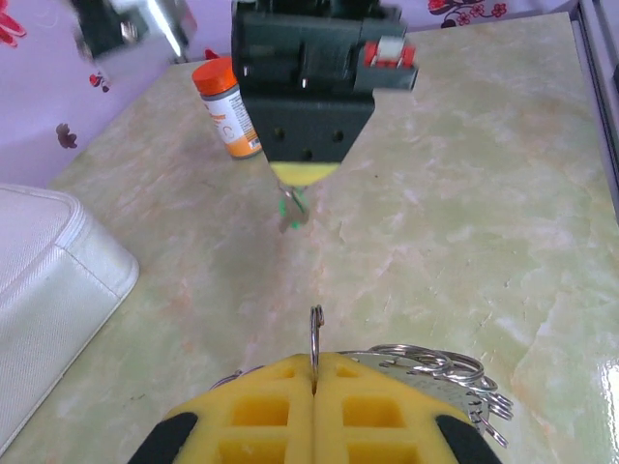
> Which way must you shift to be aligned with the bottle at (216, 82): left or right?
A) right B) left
B
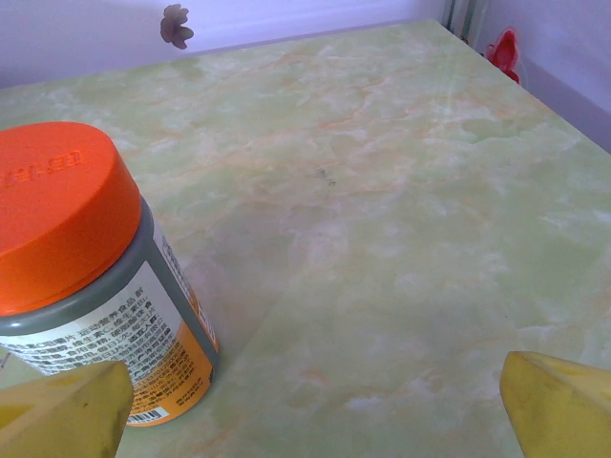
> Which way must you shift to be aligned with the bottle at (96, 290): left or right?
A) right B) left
B
